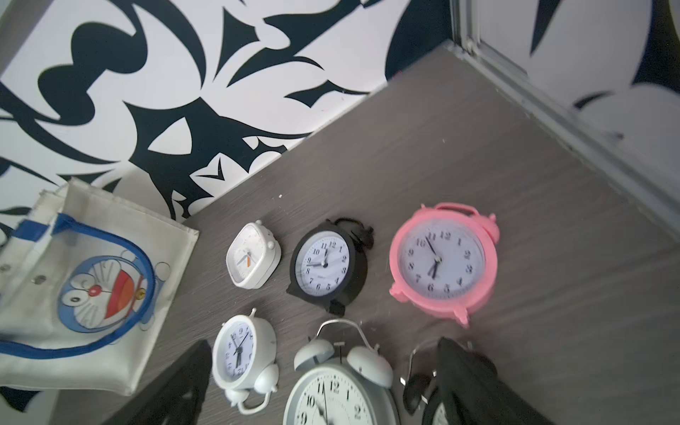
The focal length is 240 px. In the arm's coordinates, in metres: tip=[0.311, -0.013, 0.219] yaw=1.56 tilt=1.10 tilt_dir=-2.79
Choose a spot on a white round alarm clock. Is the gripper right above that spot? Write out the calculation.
White round alarm clock: at (244, 350)
Spot straight below the gripper: (449, 357)
Offset right in the image ~ -0.262 m
Offset up in the image ~ 0.007 m
Image right, in the arm's axes = (cos(yaw), sin(yaw)) = (cos(1.56), sin(1.56)) = (0.011, 1.000)
Image up, in the arm's axes = (-sin(yaw), cos(yaw)) = (-1.000, 0.011)
Move = offset right * image right + offset up * image up = -0.262 * (0.011, 1.000) + 0.007 * (-1.000, 0.011) = (-0.010, -0.262) m
Goal = tip + move = (0.311, -0.013) + (-0.010, -0.262) = (0.301, -0.275) m
Length of the move = sqrt((-0.010)**2 + (-0.262)**2) = 0.262 m
Lined up (within 0.02 m)? 0.262 >= 0.02, so no
